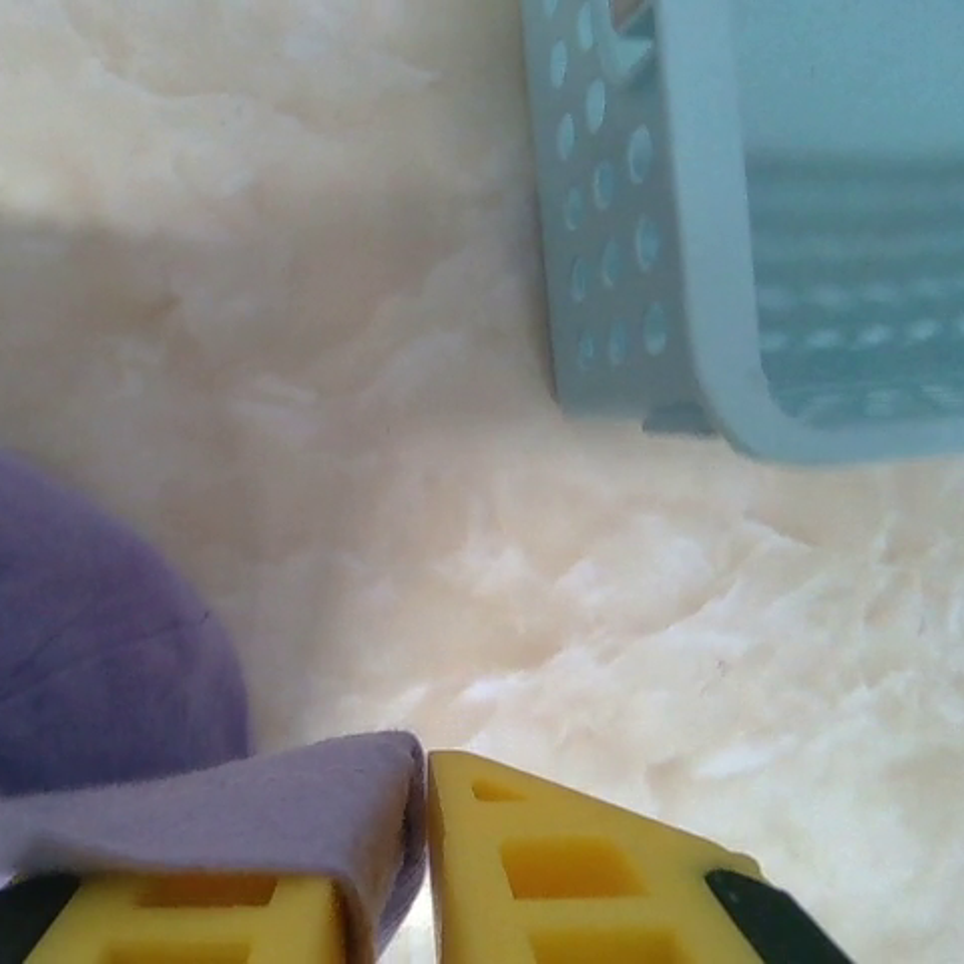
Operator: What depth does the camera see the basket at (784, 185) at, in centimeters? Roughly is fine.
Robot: 20
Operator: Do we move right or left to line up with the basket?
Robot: right
